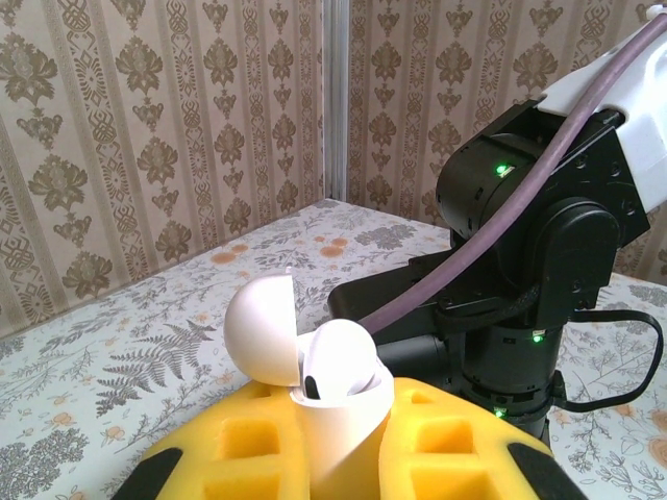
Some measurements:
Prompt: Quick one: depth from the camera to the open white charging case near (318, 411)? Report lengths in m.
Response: Roughly 0.07 m.

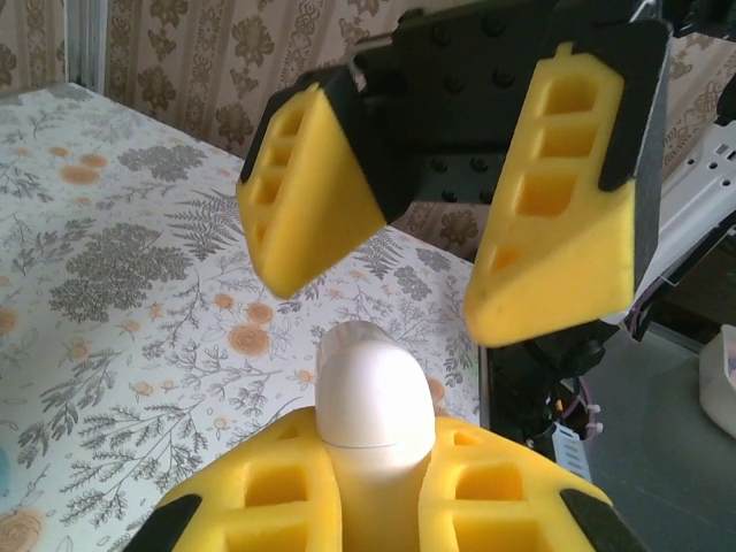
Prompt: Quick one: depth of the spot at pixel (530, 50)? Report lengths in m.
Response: Roughly 0.12 m.

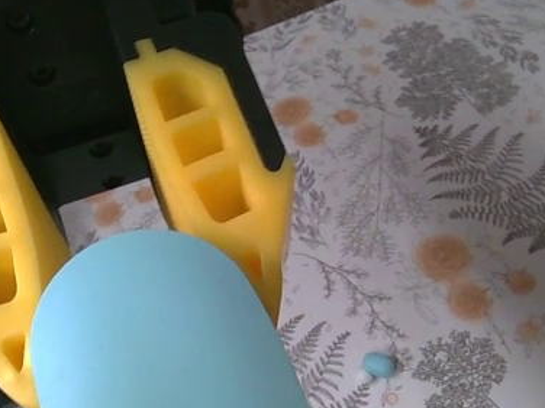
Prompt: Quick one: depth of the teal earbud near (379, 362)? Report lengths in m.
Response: Roughly 0.38 m.

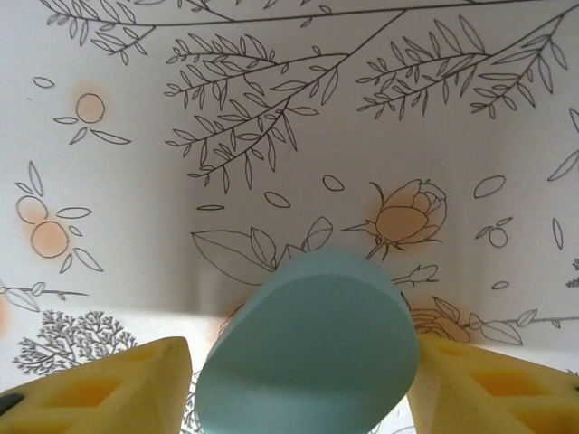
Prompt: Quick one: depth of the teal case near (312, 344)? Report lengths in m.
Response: Roughly 0.08 m.

